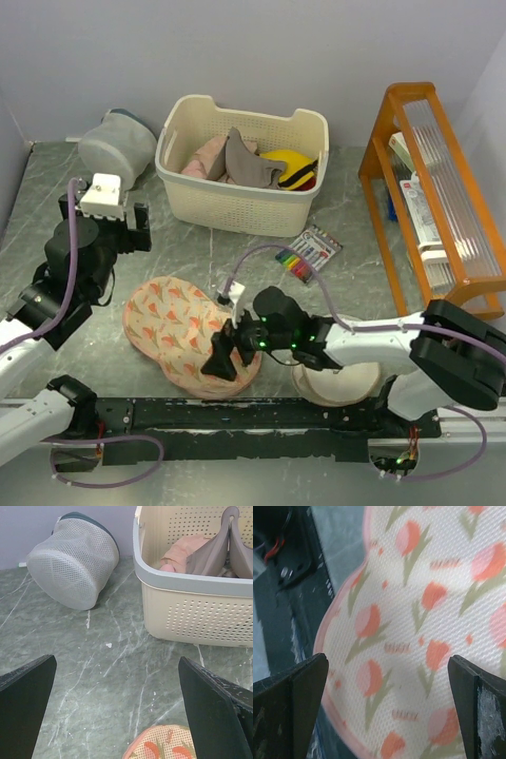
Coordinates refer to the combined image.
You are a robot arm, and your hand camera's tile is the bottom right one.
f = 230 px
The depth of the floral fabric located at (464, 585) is 16 cm.
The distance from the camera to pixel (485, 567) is 15 cm.
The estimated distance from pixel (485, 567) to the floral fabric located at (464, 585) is 2 cm.
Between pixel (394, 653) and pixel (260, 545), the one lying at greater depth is pixel (260, 545).
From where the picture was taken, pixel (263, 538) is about 32 cm away.
